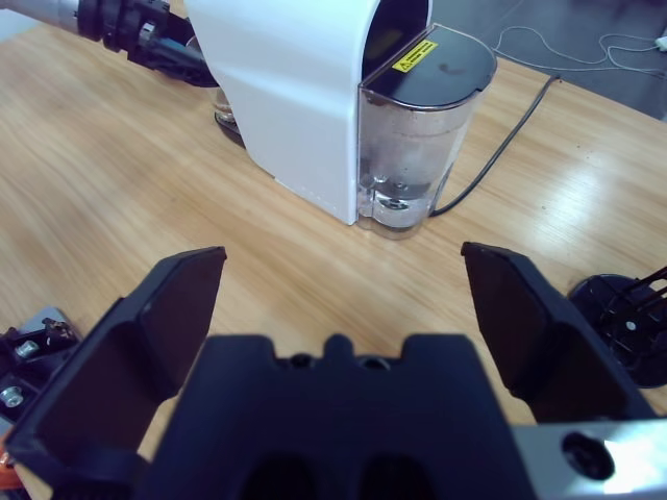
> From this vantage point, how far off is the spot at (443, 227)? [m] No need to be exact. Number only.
0.36
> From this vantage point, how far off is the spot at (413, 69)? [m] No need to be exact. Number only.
0.22
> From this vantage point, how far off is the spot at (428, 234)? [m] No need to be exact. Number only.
0.35
